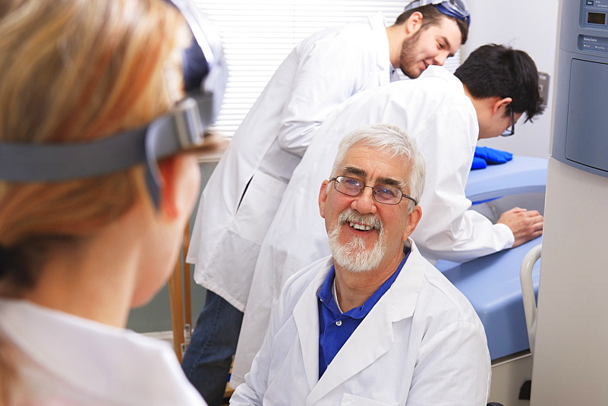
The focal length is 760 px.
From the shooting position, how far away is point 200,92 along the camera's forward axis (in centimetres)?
58

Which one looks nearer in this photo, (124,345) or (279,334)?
(124,345)

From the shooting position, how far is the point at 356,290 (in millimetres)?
1674

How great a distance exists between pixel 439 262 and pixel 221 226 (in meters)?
0.69

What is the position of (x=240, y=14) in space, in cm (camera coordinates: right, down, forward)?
(-29, -84, 340)

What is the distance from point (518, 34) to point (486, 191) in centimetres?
97

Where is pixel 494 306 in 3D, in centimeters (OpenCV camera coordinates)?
(47, 26, 185)

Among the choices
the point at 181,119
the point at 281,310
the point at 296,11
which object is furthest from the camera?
the point at 296,11

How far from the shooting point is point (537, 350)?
1721 millimetres

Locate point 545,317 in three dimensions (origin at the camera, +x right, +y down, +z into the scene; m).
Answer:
(0.54, 0.26, 1.69)

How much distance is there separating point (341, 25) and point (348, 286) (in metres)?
1.06

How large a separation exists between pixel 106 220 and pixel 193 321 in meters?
3.13

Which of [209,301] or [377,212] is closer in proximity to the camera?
[377,212]

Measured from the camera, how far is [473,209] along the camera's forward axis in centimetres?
246

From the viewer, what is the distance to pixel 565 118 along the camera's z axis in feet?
5.10

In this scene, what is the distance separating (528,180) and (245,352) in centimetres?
108

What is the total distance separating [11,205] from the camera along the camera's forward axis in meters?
0.52

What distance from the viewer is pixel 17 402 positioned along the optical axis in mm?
526

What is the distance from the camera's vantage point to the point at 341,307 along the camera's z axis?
1703 mm

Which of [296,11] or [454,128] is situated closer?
[454,128]

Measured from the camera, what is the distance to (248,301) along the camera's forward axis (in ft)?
7.27

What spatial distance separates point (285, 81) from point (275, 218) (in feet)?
1.69

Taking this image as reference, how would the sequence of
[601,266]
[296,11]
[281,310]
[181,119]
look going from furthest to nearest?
[296,11]
[281,310]
[601,266]
[181,119]
